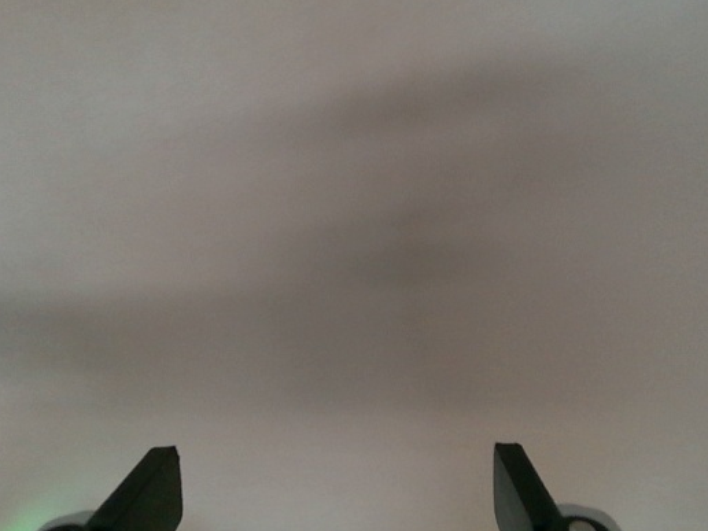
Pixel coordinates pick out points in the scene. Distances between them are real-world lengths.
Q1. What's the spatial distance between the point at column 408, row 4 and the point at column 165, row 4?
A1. Around 18.9 cm.

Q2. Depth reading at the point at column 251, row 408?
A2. Around 54.8 cm.

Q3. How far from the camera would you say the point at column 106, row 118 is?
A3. Around 46.3 cm.

